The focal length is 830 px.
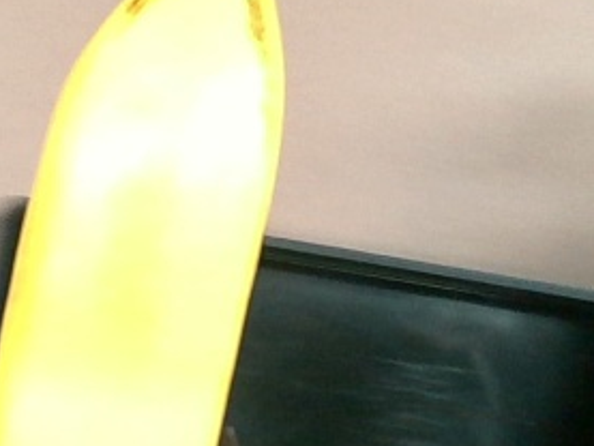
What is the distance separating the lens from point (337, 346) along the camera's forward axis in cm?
43.8

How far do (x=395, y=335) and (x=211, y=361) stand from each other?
329 mm

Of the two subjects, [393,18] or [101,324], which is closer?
[101,324]

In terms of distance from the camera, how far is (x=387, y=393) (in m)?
0.44

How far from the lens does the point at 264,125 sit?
0.394 ft

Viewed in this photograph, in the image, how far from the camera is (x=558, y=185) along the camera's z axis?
45.6cm

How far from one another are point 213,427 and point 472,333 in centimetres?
34.1

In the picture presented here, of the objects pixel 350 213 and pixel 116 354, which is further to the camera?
pixel 350 213

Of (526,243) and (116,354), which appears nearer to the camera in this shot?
(116,354)

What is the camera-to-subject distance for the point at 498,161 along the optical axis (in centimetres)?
45.0

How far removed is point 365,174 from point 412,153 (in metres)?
0.03

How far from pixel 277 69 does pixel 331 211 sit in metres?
0.32

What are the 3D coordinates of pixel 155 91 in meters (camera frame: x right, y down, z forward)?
(-0.020, -0.018, 0.113)

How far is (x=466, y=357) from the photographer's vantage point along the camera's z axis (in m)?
0.45

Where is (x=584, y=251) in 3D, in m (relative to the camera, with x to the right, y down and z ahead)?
(0.146, 0.014, 0.460)

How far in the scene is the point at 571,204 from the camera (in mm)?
458

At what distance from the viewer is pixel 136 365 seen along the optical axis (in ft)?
0.38

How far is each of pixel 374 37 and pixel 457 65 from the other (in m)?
0.05

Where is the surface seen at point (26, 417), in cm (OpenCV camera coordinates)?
(-3.9, 2.8, 11.6)

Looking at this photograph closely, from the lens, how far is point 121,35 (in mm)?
116
